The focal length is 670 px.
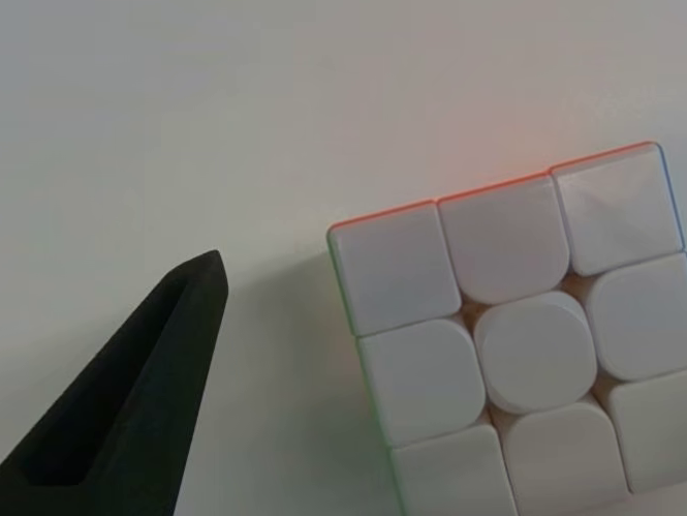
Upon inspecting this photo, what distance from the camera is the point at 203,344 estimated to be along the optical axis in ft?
0.376

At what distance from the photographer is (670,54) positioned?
157 millimetres

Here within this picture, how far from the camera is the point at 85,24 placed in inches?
6.86

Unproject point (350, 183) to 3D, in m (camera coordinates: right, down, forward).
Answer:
(0.002, -0.018, 0.166)

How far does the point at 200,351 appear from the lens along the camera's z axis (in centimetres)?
11.3

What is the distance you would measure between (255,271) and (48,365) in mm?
57

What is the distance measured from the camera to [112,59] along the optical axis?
17.3 cm

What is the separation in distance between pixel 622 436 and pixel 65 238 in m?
0.137

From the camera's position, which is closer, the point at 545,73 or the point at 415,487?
the point at 415,487

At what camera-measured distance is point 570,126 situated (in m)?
0.160

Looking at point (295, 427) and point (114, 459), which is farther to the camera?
point (295, 427)

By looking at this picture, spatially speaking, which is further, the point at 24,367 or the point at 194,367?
the point at 24,367

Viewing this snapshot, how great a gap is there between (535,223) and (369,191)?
2.59 inches

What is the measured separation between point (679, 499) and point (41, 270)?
16.9cm

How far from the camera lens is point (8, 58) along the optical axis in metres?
0.176

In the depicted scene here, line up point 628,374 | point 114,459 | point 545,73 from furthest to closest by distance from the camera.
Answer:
point 545,73
point 628,374
point 114,459

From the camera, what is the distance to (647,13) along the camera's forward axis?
0.158m

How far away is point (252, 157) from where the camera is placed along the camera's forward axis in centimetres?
16.9

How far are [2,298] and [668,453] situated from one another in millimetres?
156

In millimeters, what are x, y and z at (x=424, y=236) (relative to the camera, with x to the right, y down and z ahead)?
(13, -3, 107)

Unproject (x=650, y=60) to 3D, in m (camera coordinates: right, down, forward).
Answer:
(0.075, -0.049, 0.158)

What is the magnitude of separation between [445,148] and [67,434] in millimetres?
109

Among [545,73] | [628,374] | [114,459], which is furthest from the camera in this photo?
[545,73]
